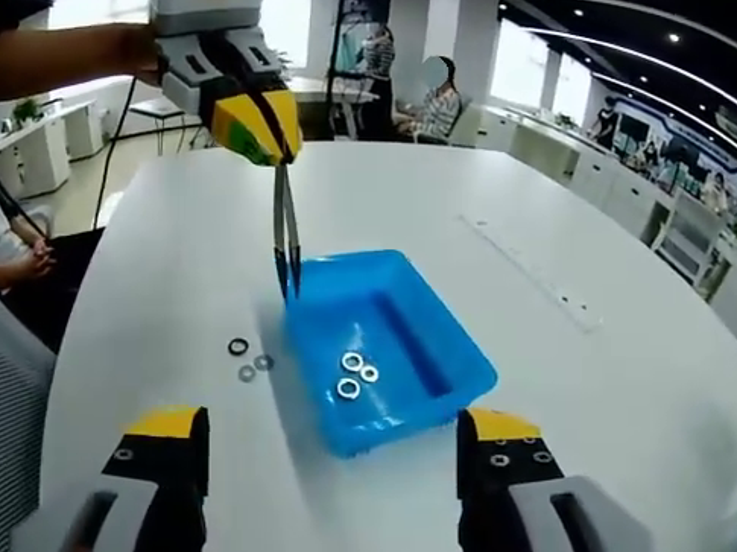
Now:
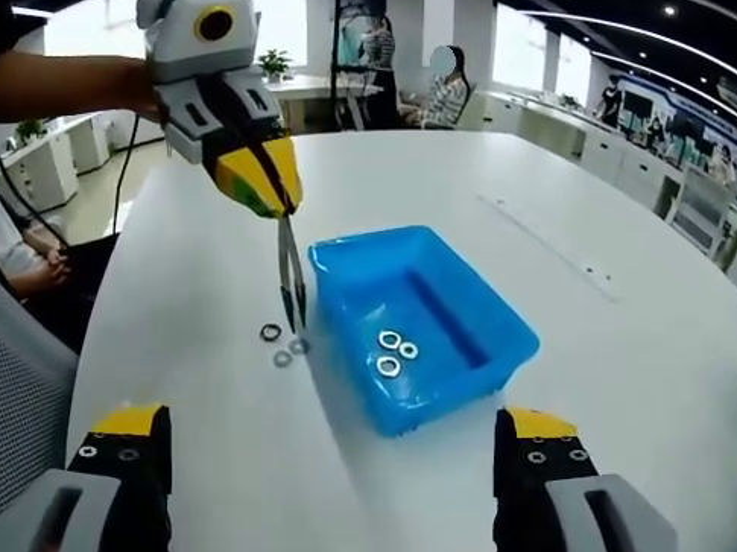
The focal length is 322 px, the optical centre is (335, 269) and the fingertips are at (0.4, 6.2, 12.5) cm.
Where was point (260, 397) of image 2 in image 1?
[224, 410]
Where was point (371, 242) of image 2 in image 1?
[344, 264]
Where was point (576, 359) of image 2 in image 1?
[541, 391]
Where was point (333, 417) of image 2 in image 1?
[291, 435]
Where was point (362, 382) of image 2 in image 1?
[321, 402]
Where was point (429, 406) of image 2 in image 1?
[385, 430]
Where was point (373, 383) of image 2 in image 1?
[331, 404]
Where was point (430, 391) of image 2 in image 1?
[388, 416]
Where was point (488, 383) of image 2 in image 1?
[446, 413]
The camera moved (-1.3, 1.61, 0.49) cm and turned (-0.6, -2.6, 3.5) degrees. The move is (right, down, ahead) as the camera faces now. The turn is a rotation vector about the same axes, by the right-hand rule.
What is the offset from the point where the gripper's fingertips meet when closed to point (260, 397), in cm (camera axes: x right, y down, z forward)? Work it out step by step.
In image 1: (224, 410)
Lens distortion: too large to triangulate
Depth ≈ 21.3 cm
Right of the camera ≈ -5.4 cm
Down from the camera ≈ 9.2 cm
From the fingertips = (right, down, depth) - fingertips = (-5.4, 9.2, 21.3) - (0.4, 6.2, 12.5) = (-5.8, 3.0, 8.8) cm
Between the fingers? no
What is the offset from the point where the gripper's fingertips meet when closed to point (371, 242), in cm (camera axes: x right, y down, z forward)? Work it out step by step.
In image 1: (344, 264)
Lens distortion: small
With the camera's turn undone = (344, 264) rotated by (0.6, 2.6, -3.5) degrees = (358, 260)
Disparity in y = 260 - 242 = 18 px
Pixels from centre = 260 - 269 = -9 px
Depth = (focal length · move down - pixels from centre · move ahead) / disparity = (322 · 1.61 - (-9) · 0.49) / 18 = (518.42 - (-4.41)) / 18 = 522.83 / 18 = 29.0 cm
Right of the camera = (x - centre x) · depth / focal length = (371 - 335) · 29.0 / 322 = 3.2 cm
Down from the camera = (y - centre y) · depth / focal length = (242 - 269) · 29.0 / 322 = -2.4 cm
From the fingertips = (right, down, depth) - fingertips = (3.2, -2.4, 29.0) - (0.4, 6.2, 12.5) = (2.8, -8.6, 16.5) cm
Between the fingers? no
